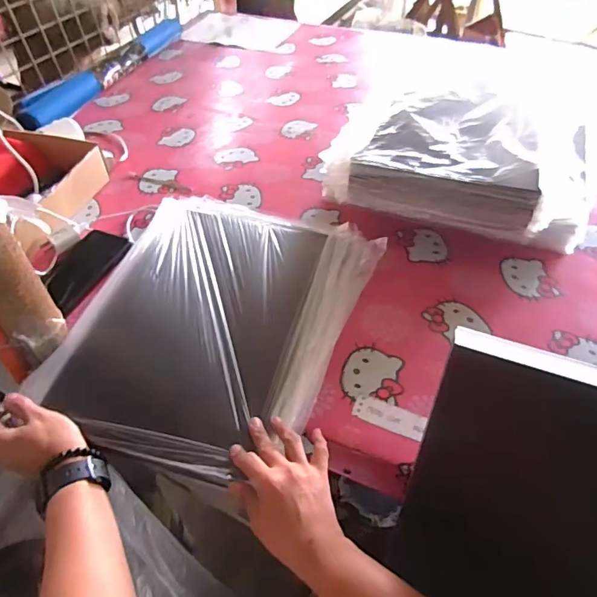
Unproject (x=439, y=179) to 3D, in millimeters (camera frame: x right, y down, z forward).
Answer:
(190, -160, 619)

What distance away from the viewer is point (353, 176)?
666 mm

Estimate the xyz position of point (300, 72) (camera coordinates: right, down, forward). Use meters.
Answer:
(0.004, -0.558, 1.135)

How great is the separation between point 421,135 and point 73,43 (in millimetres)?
943

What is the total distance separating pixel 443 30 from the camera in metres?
2.226

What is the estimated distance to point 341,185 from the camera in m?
0.687

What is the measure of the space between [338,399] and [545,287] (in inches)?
13.62

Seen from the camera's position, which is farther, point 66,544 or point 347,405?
point 347,405

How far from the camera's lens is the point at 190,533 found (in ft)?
3.698

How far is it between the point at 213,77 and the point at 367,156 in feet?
2.206

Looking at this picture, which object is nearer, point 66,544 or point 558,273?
point 66,544

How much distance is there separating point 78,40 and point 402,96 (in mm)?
872

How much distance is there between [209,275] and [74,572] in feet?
1.186

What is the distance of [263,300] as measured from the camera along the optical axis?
1.978ft

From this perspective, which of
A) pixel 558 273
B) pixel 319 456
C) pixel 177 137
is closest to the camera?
pixel 319 456

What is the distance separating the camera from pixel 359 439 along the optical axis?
1.656 ft

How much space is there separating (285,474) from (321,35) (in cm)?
126.5

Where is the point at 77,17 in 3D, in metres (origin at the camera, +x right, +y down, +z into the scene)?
(-0.534, -0.677, 1.108)

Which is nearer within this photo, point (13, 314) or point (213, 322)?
point (13, 314)

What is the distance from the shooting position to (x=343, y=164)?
0.670m

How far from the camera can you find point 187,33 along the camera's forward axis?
1.315m

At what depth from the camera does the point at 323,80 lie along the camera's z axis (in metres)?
1.105

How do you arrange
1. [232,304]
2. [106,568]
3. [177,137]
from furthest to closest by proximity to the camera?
[177,137]
[232,304]
[106,568]
